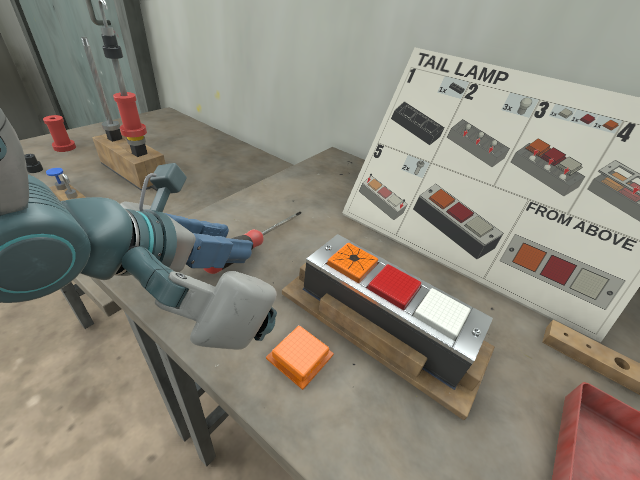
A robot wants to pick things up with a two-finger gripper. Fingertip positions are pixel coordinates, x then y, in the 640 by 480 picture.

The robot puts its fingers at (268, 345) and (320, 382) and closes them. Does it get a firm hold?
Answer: Yes

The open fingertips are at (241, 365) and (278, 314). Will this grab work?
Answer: No

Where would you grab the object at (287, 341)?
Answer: [[278, 336], [325, 374]]

